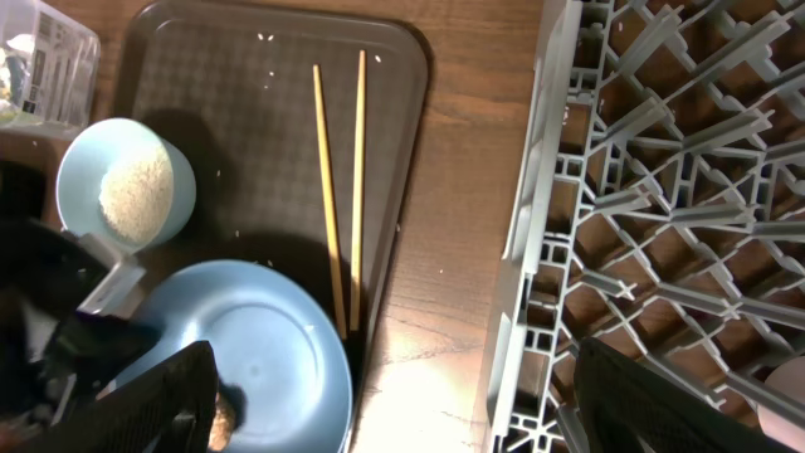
Toward the light-blue cup, the brown serving tray at (222, 57) must move in the image in this vertical direction: down.
For the light-blue cup to be centred across the width of the image, it must move to the right.
In order to be centred horizontally, the brown serving tray at (222, 57) would have to be shifted to the right.
